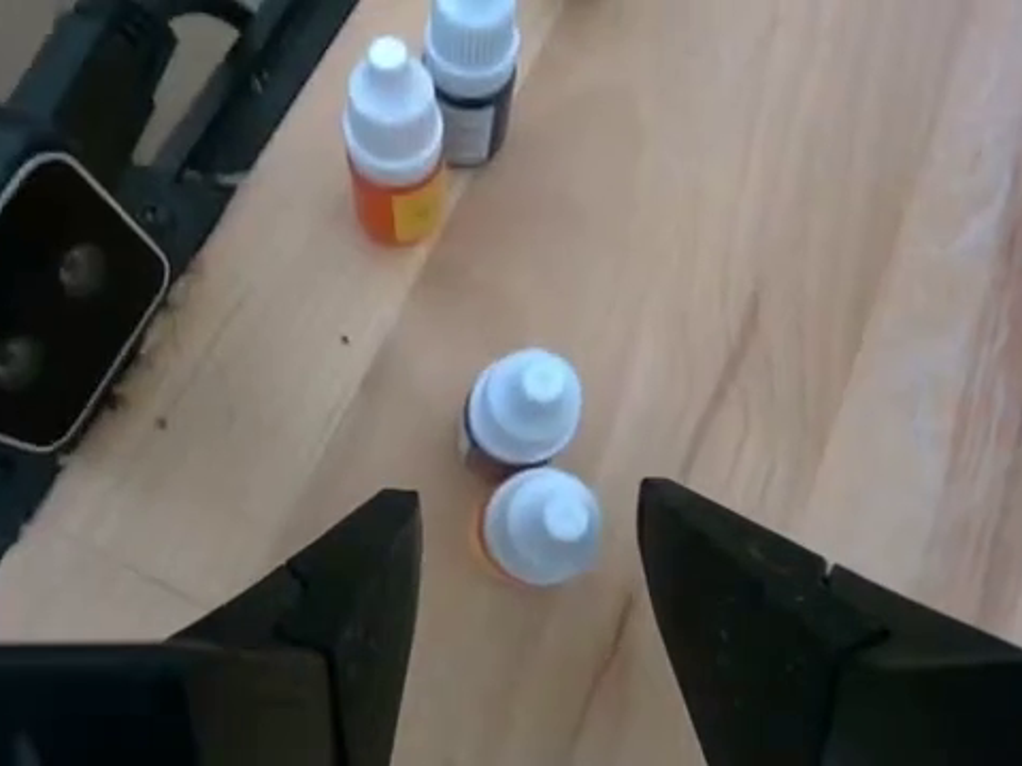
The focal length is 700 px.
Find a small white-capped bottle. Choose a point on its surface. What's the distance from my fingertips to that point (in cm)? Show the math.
Where the fingertips would meet: at (533, 500), depth ≈ 10.9 cm
Small white-capped bottle: at (544, 522), depth ≈ 9.4 cm
Ahead = object depth - fingertip depth = 9.4 - 10.9 = -1.5 cm
Right of the fingertips ≈ 0.0 cm
Down from the fingertips ≈ 0.0 cm
Straight-line distance = √(ahead² + right² + down²) = √((-1.5)² + 0.0² + 0.0²) = 1.5 cm
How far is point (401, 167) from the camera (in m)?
0.121
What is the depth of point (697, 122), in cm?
16.0
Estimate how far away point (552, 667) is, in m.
0.129
